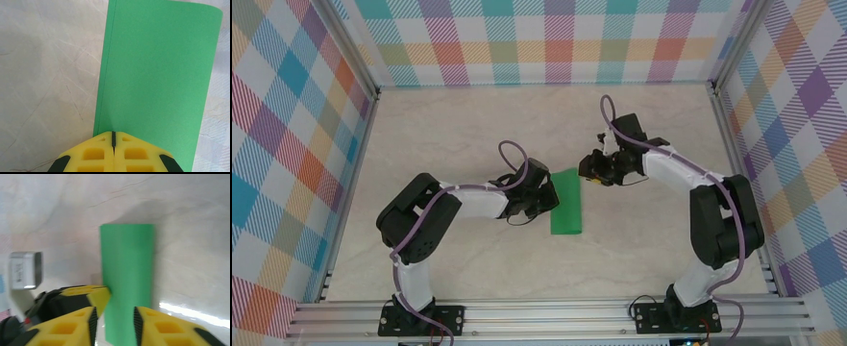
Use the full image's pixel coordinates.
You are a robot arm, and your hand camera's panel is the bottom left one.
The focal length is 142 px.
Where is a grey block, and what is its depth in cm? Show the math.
Pixel: (25, 270)
Edges: (25, 252), (25, 289)
Span in the image = 289 − 252 = 37 px
Real span ≈ 4.2 cm
Distance = focal length × real span / span in the image = 142 × 4.2 / 37 = 16.1 cm
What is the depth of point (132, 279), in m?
0.173
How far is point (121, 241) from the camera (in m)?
0.171
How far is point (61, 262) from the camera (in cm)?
27.4
